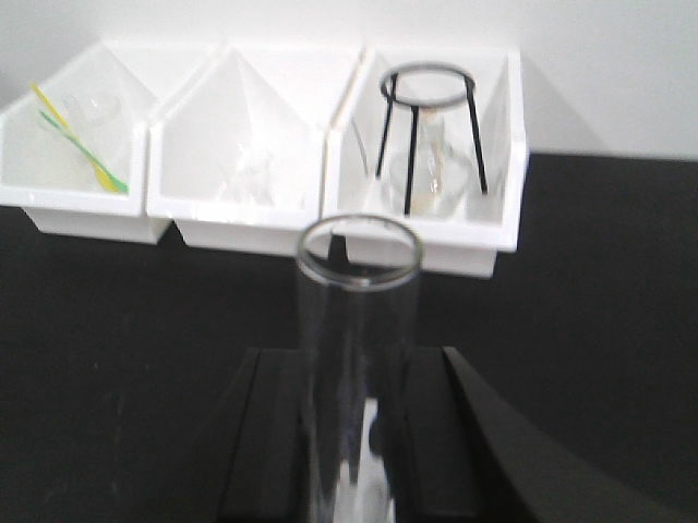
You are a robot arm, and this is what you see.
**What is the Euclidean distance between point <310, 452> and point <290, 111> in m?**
0.580 meters.

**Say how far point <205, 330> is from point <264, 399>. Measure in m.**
0.367 meters.

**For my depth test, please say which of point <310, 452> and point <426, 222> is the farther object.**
Point <426, 222>.

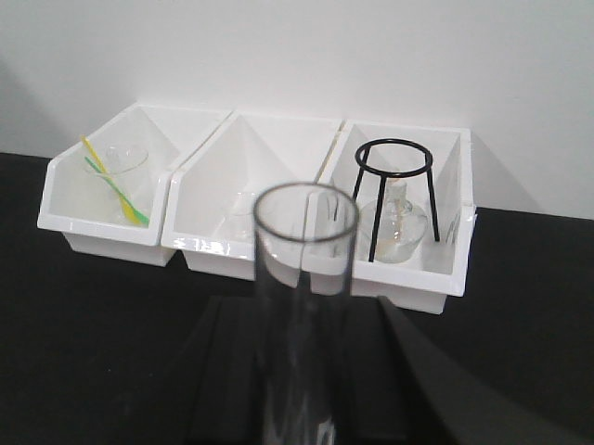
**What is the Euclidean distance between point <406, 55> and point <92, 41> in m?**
0.432 meters.

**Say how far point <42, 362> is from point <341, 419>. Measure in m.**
0.453 meters.

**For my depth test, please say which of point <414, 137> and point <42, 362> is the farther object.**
Point <414, 137>.

